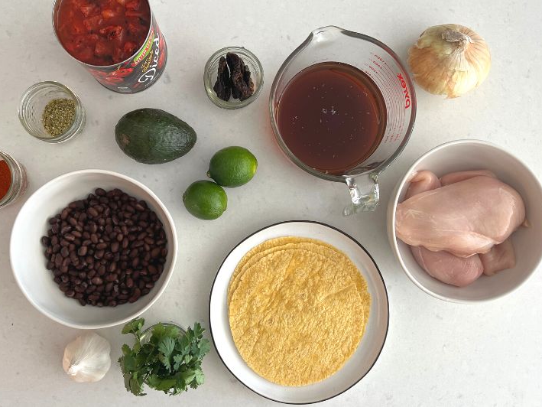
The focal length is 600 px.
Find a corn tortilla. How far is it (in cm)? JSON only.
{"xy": [308, 247], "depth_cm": 63.2}
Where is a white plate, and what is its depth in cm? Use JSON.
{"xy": [364, 346], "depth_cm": 64.1}
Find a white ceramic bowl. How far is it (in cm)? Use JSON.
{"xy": [36, 258], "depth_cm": 61.1}
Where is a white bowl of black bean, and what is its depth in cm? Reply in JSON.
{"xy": [92, 248], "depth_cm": 60.8}
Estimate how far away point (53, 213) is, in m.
0.623
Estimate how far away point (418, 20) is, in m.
0.659
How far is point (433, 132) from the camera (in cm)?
65.5
